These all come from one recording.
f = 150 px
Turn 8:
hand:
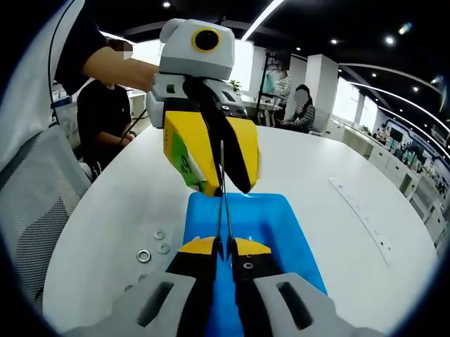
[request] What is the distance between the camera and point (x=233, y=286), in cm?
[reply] 12.3
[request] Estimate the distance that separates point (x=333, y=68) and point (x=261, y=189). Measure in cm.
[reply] 472.7
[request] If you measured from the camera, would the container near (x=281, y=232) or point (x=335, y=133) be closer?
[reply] container near (x=281, y=232)
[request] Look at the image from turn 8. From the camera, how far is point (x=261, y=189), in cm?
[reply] 27.6
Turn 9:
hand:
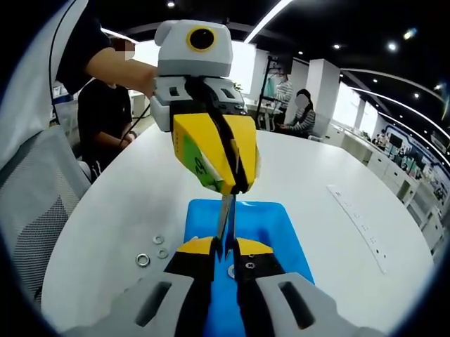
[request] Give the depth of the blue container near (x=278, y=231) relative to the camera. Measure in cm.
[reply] 16.4
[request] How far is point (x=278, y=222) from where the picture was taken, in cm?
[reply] 17.0
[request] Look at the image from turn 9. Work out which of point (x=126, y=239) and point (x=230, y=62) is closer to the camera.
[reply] point (x=230, y=62)
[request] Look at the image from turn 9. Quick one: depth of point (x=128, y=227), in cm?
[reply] 16.9
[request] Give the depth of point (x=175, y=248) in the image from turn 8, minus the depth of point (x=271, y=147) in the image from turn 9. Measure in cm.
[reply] -37.1
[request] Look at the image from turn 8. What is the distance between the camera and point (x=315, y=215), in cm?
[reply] 22.6
